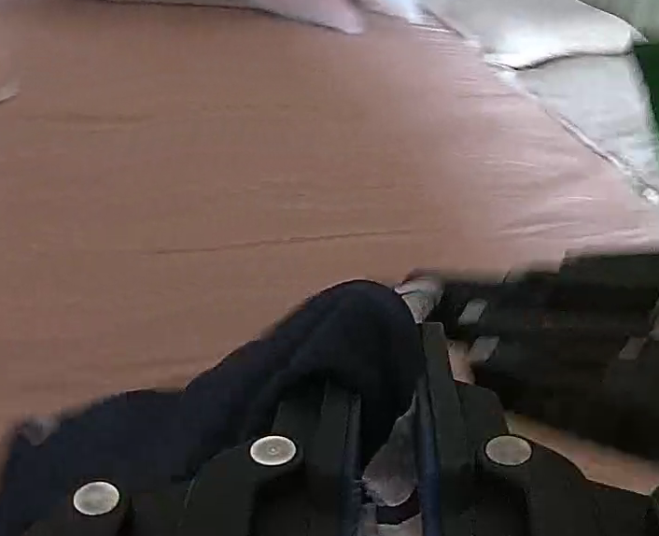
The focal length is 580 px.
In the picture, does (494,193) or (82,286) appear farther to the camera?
(494,193)

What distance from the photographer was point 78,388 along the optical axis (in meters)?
0.38

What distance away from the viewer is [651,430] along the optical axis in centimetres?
12.9

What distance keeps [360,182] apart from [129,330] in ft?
0.96

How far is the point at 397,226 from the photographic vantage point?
55.8 cm

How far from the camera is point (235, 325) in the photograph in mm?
451

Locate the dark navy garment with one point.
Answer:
[246,418]

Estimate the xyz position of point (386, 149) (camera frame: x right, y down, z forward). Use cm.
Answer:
(6.6, -13.6, 64.7)

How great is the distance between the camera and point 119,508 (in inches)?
2.88

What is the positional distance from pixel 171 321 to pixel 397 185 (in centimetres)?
28.9

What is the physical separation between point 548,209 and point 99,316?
1.581ft

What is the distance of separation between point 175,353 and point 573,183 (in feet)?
1.68

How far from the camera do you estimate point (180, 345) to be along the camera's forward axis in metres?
0.43

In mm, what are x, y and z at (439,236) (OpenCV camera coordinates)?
(108, -30, 558)

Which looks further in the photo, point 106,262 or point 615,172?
point 615,172

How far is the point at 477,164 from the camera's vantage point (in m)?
0.65

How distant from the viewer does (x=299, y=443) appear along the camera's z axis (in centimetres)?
8.8
